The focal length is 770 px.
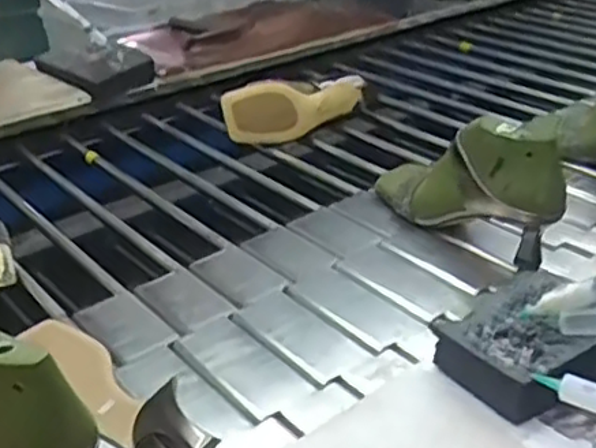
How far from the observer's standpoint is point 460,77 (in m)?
1.32

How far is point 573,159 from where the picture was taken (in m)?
0.96

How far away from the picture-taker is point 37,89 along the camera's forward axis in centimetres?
111.5

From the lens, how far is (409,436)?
0.49m

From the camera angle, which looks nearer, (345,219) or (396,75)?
(345,219)

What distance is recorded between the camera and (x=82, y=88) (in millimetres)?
1099

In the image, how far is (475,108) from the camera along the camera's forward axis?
3.855 feet

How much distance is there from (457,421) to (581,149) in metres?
0.56

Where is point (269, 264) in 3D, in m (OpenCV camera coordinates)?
(-0.029, 0.040, 0.779)

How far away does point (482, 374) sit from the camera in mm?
514

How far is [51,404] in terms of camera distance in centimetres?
45.3

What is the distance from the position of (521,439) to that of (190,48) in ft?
3.21

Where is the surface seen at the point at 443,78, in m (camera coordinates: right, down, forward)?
(0.248, -0.247, 1.324)

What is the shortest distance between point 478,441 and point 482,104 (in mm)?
801

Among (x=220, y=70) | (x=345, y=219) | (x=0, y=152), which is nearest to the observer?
(x=345, y=219)

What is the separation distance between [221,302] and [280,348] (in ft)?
0.30

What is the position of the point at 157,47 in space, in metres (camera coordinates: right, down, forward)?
(-0.251, -0.316, 1.376)

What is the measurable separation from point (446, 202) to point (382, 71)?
62.2 cm

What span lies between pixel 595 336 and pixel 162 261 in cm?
43.9

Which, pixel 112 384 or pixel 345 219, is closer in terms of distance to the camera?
pixel 112 384

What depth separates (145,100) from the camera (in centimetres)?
118.2

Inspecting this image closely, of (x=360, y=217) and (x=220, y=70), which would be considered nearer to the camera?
(x=360, y=217)

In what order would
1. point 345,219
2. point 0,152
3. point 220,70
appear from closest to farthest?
point 345,219, point 0,152, point 220,70
